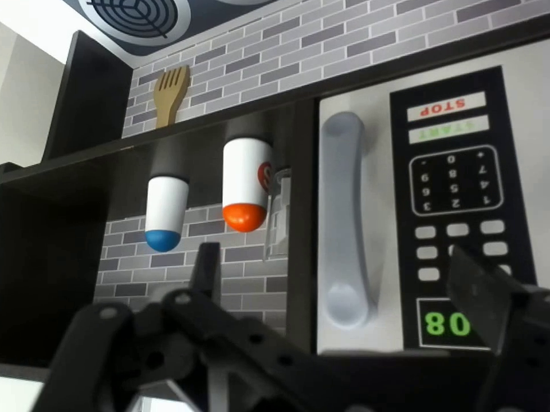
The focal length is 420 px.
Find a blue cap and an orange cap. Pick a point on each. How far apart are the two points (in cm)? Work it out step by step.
Blue cap: pixel (162, 239), depth ≈ 33.4 cm
Orange cap: pixel (244, 215), depth ≈ 26.3 cm
Difference across the image ≈ 7.0 cm
Depth difference = 33.4 - 26.3 = 7.1 cm
Distance = √(difference across the image² + depth difference²) = √(7.0² + 7.1²) = 10.0 cm
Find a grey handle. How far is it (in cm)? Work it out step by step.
Location: (341, 253)
Edge pixels: (336, 114), (348, 328)
Span in the image = √((348 - 336)² + (328 - 114)²) = 214 px
Real span ≈ 9.4 cm
Depth = focal length · real span / span in the image = 420 · 9.4 / 214 = 18.4 cm
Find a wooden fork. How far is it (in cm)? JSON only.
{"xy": [173, 82], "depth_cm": 48.9}
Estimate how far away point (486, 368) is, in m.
0.089
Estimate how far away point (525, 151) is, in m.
0.170
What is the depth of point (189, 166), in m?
0.326
